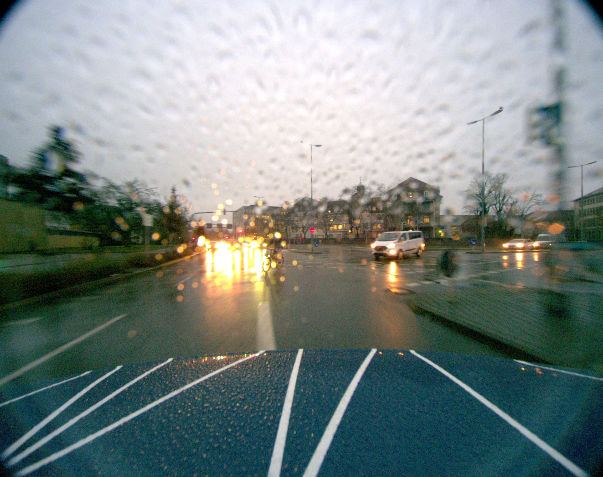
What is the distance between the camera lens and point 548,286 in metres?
4.16

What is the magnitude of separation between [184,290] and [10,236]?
31.7 meters

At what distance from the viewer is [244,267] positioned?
44.9 feet

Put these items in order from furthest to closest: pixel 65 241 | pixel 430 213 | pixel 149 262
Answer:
1. pixel 430 213
2. pixel 65 241
3. pixel 149 262

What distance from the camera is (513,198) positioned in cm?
7182

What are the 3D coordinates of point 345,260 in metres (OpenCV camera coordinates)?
(3.27, 1.63, 16.15)

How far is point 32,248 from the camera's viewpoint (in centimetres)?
2688

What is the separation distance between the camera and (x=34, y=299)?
20.5 ft

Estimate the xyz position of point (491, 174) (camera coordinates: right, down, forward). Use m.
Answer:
(54.10, -18.06, 62.29)

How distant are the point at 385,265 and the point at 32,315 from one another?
1384 centimetres

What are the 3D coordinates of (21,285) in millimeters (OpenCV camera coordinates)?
(-7135, 1211, 5505)

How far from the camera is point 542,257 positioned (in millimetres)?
3923

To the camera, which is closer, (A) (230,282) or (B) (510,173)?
(A) (230,282)

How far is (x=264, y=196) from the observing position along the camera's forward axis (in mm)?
54457

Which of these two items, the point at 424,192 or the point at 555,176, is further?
the point at 424,192

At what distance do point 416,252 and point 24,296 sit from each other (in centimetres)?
1947

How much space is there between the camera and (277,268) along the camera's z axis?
11.2 m

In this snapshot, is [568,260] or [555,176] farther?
[555,176]

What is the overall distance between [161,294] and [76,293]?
9.81ft

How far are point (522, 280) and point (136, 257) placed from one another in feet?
62.9

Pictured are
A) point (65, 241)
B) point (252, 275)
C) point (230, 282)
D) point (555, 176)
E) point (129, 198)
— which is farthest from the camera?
point (65, 241)

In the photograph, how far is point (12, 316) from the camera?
5209 mm

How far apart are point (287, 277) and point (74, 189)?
27.2 feet
